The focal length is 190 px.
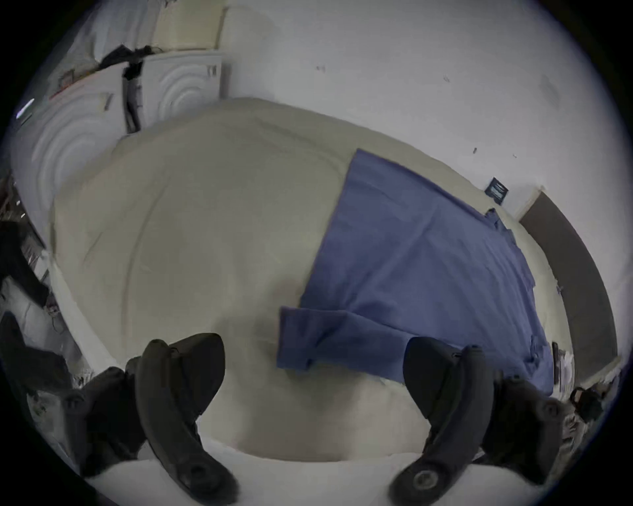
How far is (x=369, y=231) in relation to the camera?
0.234 meters

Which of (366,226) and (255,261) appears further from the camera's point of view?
(366,226)

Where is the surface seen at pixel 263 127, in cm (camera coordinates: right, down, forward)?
(-13.7, -32.9, 40.2)

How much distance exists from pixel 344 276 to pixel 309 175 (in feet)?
0.604

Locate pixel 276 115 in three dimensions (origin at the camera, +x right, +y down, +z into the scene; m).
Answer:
(-0.136, -0.461, 0.504)

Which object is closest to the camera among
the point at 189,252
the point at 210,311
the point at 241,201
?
the point at 210,311

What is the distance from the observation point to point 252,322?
0.140 metres

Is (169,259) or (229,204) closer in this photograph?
(169,259)

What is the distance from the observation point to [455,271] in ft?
0.763

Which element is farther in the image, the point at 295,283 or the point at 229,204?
the point at 229,204

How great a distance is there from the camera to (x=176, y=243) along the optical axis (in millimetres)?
162

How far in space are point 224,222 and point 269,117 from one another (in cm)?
49.1

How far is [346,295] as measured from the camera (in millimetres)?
172

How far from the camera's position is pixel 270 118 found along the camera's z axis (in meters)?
0.472

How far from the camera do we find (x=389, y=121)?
0.793 meters

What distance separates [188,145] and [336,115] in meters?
0.870

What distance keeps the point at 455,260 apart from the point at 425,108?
37.46 inches

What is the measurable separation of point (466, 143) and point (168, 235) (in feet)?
4.233

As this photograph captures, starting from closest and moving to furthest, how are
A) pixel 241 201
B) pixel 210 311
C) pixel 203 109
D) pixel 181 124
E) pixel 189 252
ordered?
pixel 210 311
pixel 189 252
pixel 241 201
pixel 181 124
pixel 203 109

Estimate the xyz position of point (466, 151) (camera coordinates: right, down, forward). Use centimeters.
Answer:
(85.7, -58.9, 73.3)

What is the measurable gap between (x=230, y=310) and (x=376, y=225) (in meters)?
0.205

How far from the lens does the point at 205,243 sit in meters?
0.171

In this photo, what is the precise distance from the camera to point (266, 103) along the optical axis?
2.169ft
